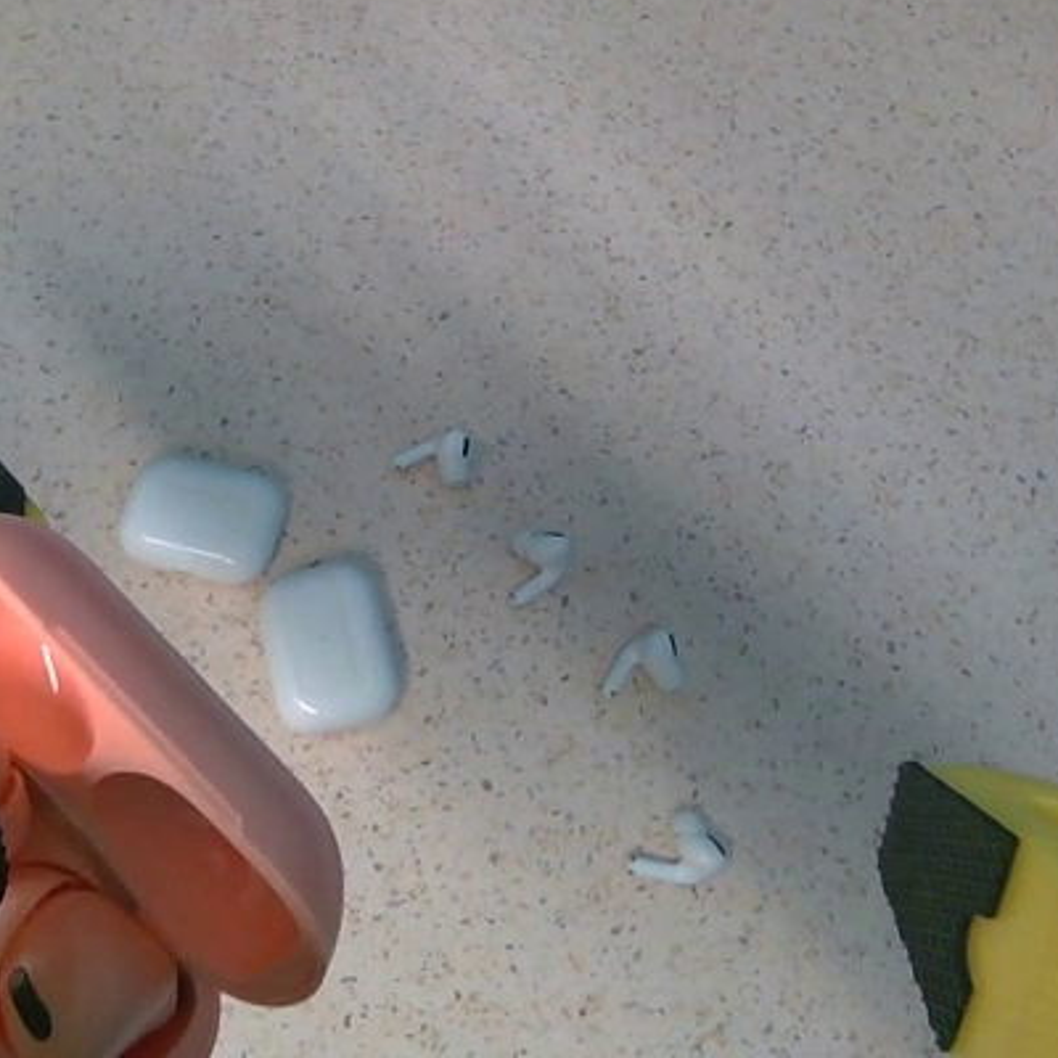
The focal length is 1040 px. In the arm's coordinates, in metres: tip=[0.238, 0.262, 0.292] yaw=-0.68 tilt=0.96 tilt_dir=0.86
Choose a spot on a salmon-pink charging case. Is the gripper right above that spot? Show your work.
Salmon-pink charging case: at (152, 794)
Going straight down, the gripper lands at: (409, 945)
Gap right in the picture ≈ -0.027 m
Gap up in the picture ≈ 0.003 m
Picture right, in the arm's axes = (cos(yaw), sin(yaw)) = (cos(-0.68), sin(-0.68)) = (0.778, -0.629)
Picture up, in the arm's axes = (-sin(yaw), cos(yaw)) = (0.629, 0.778)
Move = gap right × picture right + gap up × picture up = -0.027 × (0.778, -0.629) + 0.003 × (0.629, 0.778) = (-0.019, 0.019) m
Target = tip + move = (0.238, 0.262) + (-0.019, 0.019) = (0.219, 0.281) m
Length of the move = √((-0.019)² + 0.019²) = 0.027 m
Lined up (within 0.02 m)? 0.027 ≥ 0.02, so no
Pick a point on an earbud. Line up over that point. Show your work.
Earbud: at (651, 649)
Going straight down, the gripper lands at: (409, 945)
Gap right in the picture ≈ 0.088 m
Gap up in the picture ≈ 0.097 m
Picture right, in the arm's axes = (cos(yaw), sin(yaw)) = (cos(-0.68), sin(-0.68)) = (0.778, -0.629)
Picture up, in the arm's axes = (-sin(yaw), cos(yaw)) = (0.629, 0.778)
Move = gap right × picture right + gap up × picture up = 0.088 × (0.778, -0.629) + 0.097 × (0.629, 0.778) = (0.129, 0.020) m
Target = tip + move = (0.238, 0.262) + (0.129, 0.020) = (0.367, 0.282) m
Length of the move = √(0.129² + 0.020²) = 0.131 m
Already lined up (within 0.02 m)? 0.131 ≥ 0.02, so no
